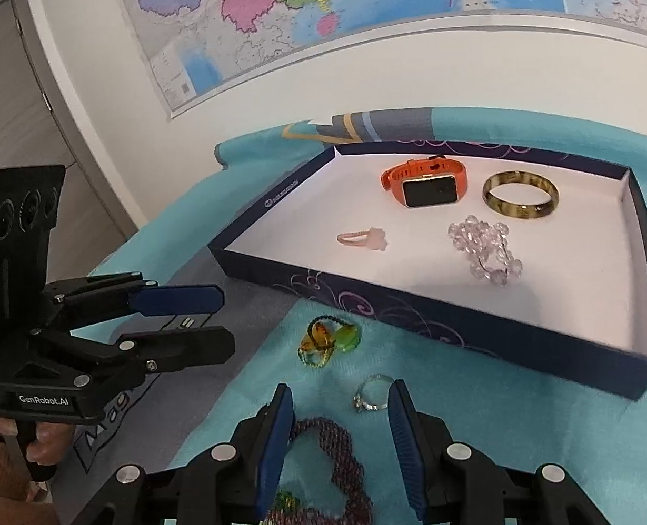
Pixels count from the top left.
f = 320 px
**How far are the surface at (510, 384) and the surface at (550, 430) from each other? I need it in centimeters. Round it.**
Around 3 cm.

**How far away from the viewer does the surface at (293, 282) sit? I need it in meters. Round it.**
Around 0.20 m.

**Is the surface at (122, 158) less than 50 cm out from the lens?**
No.

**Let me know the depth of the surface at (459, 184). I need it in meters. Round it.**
Around 0.23 m.

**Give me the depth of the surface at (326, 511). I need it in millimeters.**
Around 101 mm.

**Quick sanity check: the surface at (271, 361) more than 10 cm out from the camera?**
Yes.

